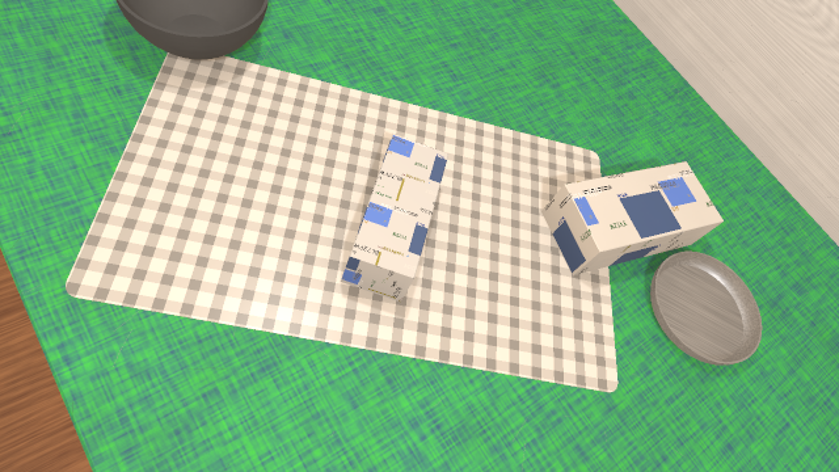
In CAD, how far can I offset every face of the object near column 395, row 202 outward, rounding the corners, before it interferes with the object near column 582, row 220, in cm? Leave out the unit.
11.2
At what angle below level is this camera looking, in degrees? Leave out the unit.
57
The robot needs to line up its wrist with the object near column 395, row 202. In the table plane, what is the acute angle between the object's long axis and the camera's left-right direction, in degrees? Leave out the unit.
76
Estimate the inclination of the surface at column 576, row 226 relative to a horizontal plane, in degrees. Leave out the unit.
90
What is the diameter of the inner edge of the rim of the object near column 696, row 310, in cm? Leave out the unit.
11.2
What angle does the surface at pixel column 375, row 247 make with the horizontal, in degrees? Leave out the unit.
0
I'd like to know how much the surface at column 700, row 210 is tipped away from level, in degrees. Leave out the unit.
0
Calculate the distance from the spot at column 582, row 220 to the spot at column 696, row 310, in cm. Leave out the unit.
15.8
